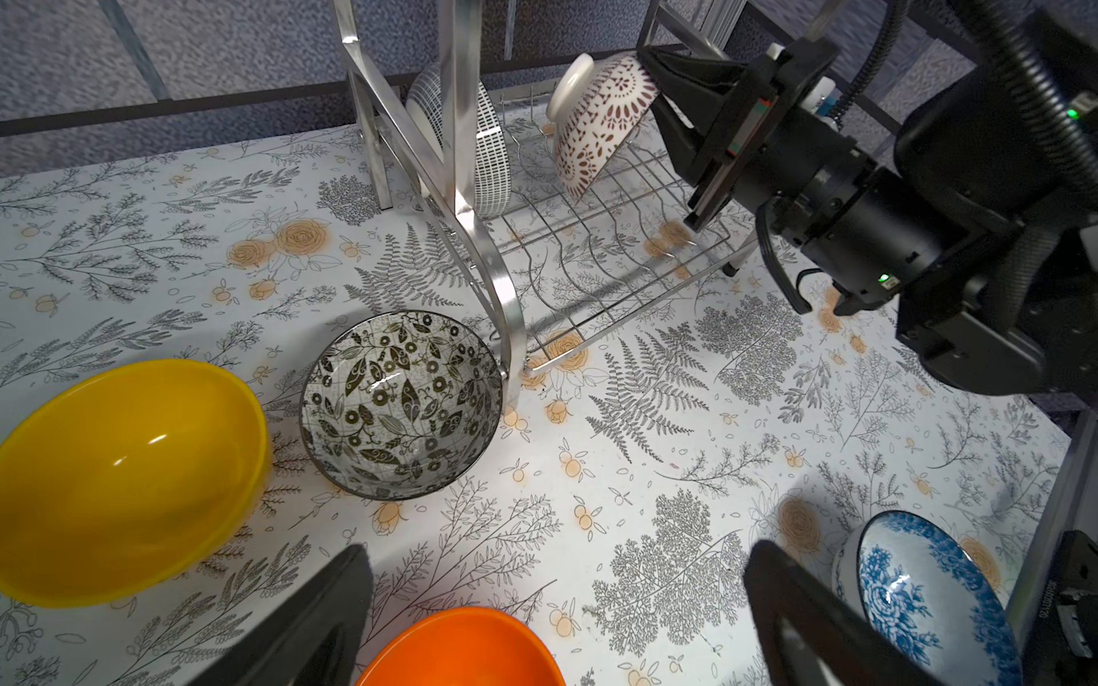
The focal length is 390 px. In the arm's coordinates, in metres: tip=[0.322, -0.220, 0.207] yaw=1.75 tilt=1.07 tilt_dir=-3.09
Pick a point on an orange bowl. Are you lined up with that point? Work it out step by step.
Orange bowl: pixel (464, 648)
Spot straight below the gripper: (490, 593)
Error right in the picture ≈ -0.015 m
Error up in the picture ≈ -0.025 m
Picture right, in the arm's axes = (cos(yaw), sin(yaw)) = (cos(1.75), sin(1.75)) = (-0.178, 0.984)
Picture up, in the arm's axes = (-sin(yaw), cos(yaw)) = (-0.984, -0.178)
Move = error right * picture right + error up * picture up = -0.015 * (-0.178, 0.984) + (-0.025) * (-0.984, -0.178) = (0.027, -0.010) m
New position = tip + move = (0.322, -0.220) + (0.027, -0.010) = (0.349, -0.230) m
Distance to move = sqrt(0.027^2 + (-0.010)^2) = 0.029 m
Lined up (within 0.02 m)? 0.029 >= 0.02, so no
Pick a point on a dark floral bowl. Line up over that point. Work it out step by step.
Dark floral bowl: pixel (400, 405)
Spot straight below the gripper: (490, 593)
Error right in the picture ≈ -0.078 m
Error up in the picture ≈ 0.110 m
Picture right, in the arm's axes = (cos(yaw), sin(yaw)) = (cos(1.75), sin(1.75)) = (-0.178, 0.984)
Picture up, in the arm's axes = (-sin(yaw), cos(yaw)) = (-0.984, -0.178)
Move = error right * picture right + error up * picture up = -0.078 * (-0.178, 0.984) + 0.110 * (-0.984, -0.178) = (-0.094, -0.096) m
New position = tip + move = (0.322, -0.220) + (-0.094, -0.096) = (0.228, -0.316) m
Distance to move = sqrt((-0.094)^2 + (-0.096)^2) = 0.134 m
Lined up to begin with (within 0.02 m)? 0.134 >= 0.02, so no
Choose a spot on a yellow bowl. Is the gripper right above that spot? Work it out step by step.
Yellow bowl: pixel (130, 474)
Spot straight below the gripper: (490, 593)
Error right in the picture ≈ -0.212 m
Error up in the picture ≈ 0.053 m
Picture right, in the arm's axes = (cos(yaw), sin(yaw)) = (cos(1.75), sin(1.75)) = (-0.178, 0.984)
Picture up, in the arm's axes = (-sin(yaw), cos(yaw)) = (-0.984, -0.178)
Move = error right * picture right + error up * picture up = -0.212 * (-0.178, 0.984) + 0.053 * (-0.984, -0.178) = (-0.014, -0.218) m
New position = tip + move = (0.322, -0.220) + (-0.014, -0.218) = (0.308, -0.438) m
Distance to move = sqrt((-0.014)^2 + (-0.218)^2) = 0.218 m
Lined up (within 0.02 m)? 0.218 >= 0.02, so no
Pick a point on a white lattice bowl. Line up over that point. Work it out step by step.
White lattice bowl: pixel (490, 154)
Spot straight below the gripper: (490, 593)
Error right in the picture ≈ -0.033 m
Error up in the picture ≈ 0.246 m
Picture right, in the arm's axes = (cos(yaw), sin(yaw)) = (cos(1.75), sin(1.75)) = (-0.178, 0.984)
Picture up, in the arm's axes = (-sin(yaw), cos(yaw)) = (-0.984, -0.178)
Move = error right * picture right + error up * picture up = -0.033 * (-0.178, 0.984) + 0.246 * (-0.984, -0.178) = (-0.236, -0.076) m
New position = tip + move = (0.322, -0.220) + (-0.236, -0.076) = (0.086, -0.296) m
Distance to move = sqrt((-0.236)^2 + (-0.076)^2) = 0.248 m
Lined up to begin with (within 0.02 m)? 0.248 >= 0.02, so no
